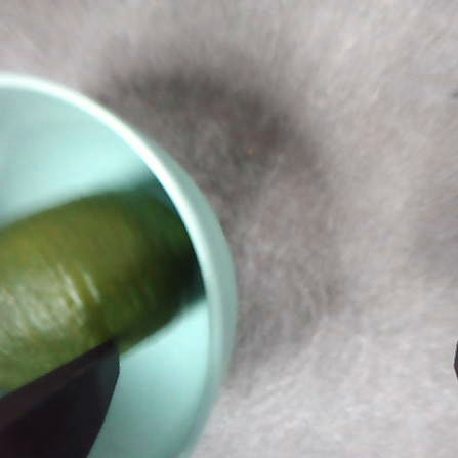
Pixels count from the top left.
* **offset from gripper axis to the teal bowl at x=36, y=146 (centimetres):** left by 7.2 and up by 5.1
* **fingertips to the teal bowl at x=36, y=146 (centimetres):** 9.3
